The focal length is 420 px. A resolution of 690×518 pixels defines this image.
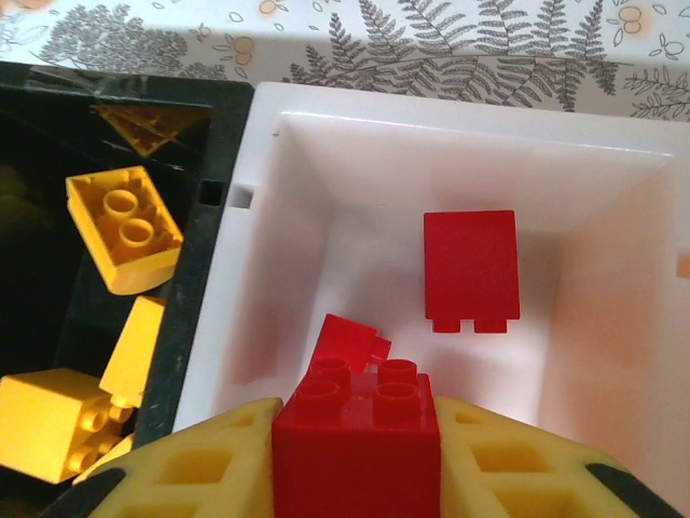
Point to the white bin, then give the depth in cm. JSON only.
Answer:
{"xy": [453, 134], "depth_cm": 11.0}

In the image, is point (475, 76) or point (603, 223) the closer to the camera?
point (603, 223)

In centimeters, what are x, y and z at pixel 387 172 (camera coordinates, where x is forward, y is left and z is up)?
(14.1, -1.3, 2.9)

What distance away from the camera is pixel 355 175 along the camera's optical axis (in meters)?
0.149

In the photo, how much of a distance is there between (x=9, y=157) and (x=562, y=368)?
225 millimetres

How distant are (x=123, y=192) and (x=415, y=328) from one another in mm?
139

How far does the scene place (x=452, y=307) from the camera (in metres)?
0.146

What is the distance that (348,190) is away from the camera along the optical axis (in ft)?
0.545

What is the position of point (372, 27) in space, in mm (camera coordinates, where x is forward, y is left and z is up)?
(206, -12, 114)

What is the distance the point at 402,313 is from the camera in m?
0.178

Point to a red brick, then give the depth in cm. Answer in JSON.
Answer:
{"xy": [356, 433], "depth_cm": 7.2}

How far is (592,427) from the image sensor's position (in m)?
0.117

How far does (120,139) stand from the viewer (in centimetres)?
16.5

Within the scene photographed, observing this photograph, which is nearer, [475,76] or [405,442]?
[405,442]

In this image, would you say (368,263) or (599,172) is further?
(368,263)

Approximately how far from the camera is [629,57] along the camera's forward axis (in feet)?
0.601

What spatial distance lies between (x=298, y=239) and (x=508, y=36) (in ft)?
0.463

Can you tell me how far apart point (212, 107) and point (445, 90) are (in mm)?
117

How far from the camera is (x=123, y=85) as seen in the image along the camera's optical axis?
129 millimetres

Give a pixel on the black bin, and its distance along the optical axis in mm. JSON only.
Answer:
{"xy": [187, 275], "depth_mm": 115}
